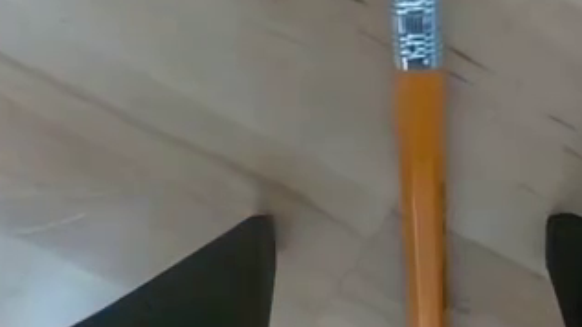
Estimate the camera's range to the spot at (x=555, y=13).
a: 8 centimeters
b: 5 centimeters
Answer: a
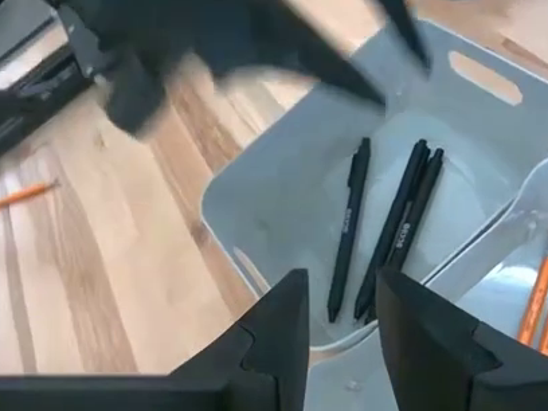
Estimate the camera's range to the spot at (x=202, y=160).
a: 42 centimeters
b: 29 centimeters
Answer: a
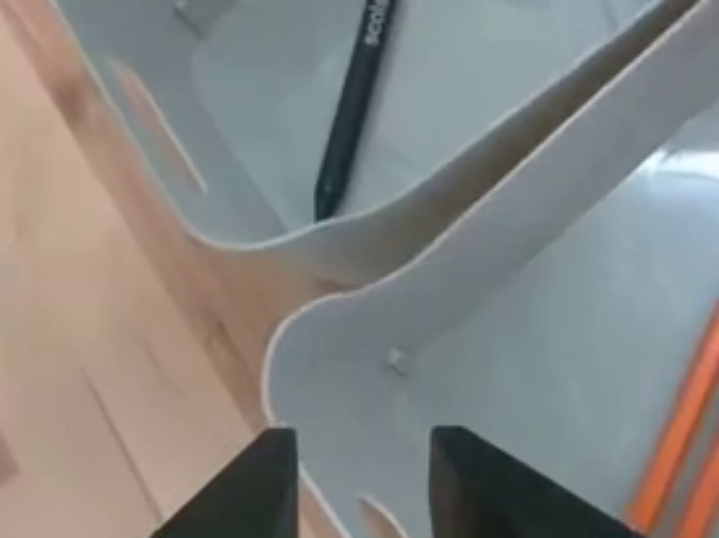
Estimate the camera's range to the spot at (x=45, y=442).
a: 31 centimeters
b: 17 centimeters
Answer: a
